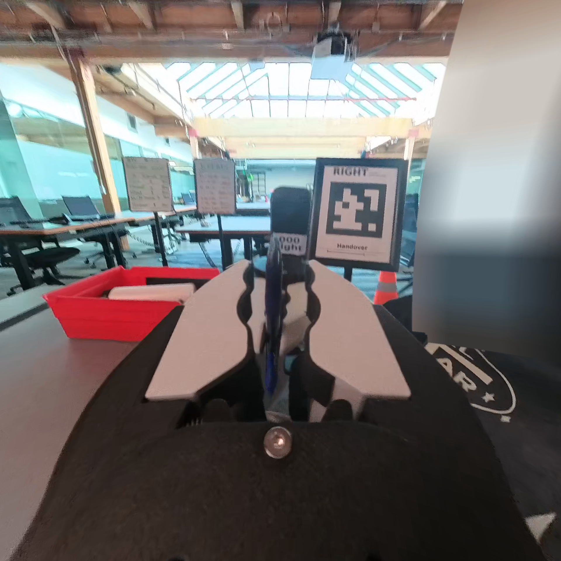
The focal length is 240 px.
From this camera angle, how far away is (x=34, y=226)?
6.533ft

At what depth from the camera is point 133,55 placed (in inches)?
135.03

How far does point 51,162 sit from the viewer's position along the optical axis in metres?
4.467

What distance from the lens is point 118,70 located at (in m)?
3.814

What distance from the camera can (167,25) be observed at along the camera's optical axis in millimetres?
3349

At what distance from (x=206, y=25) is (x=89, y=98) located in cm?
209.1

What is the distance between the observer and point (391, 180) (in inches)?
25.06

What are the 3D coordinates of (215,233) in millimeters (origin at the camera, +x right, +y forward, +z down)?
(-499, 1815, -366)

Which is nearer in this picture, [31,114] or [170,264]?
[170,264]

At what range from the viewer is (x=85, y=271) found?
3247 millimetres

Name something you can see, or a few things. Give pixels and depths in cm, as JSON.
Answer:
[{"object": "red bin", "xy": [91, 316], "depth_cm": 46.0}, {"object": "pen", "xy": [273, 300], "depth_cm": 14.3}, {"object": "orange cone", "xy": [387, 288], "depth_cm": 146.5}]

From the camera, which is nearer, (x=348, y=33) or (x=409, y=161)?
(x=409, y=161)

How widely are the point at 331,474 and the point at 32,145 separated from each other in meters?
6.500

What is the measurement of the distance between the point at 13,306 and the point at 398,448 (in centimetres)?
96.8

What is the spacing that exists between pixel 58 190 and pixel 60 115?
1.394 meters

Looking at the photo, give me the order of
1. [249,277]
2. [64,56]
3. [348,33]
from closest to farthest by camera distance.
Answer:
[249,277]
[348,33]
[64,56]

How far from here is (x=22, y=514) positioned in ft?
0.732

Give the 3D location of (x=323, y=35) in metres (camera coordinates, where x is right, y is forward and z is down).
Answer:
(0.541, 2.937, -3.061)
